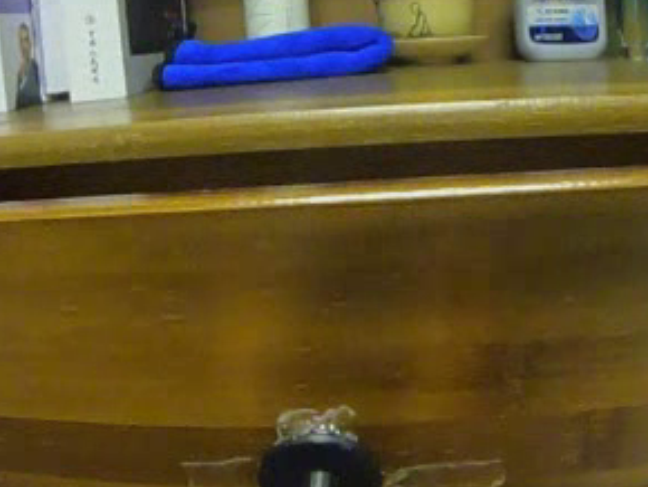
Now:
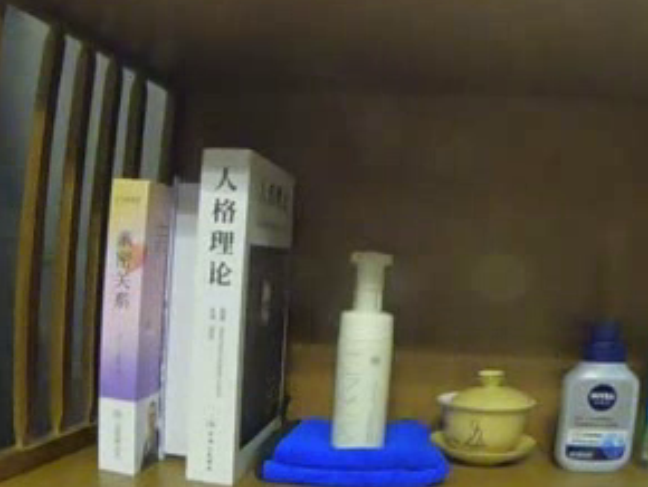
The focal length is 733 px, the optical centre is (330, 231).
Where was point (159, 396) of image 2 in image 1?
[30, 15]
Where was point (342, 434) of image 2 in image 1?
[258, 27]
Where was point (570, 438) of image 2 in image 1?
[533, 19]
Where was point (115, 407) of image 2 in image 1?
out of view
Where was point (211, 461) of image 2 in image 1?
[96, 69]
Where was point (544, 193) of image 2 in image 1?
out of view
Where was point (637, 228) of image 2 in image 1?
out of view
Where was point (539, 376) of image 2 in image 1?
out of view
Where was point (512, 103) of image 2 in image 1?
out of view
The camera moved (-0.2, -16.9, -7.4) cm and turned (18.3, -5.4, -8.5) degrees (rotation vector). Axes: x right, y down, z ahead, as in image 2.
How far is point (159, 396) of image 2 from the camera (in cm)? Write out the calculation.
Same point in image 1: (30, 15)
Lens distortion: too large to triangulate
Depth by eye ≈ 51.7 cm
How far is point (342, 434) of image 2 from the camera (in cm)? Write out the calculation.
Same point in image 1: (258, 27)
Lens distortion: too large to triangulate
Depth by eye ≈ 54.9 cm
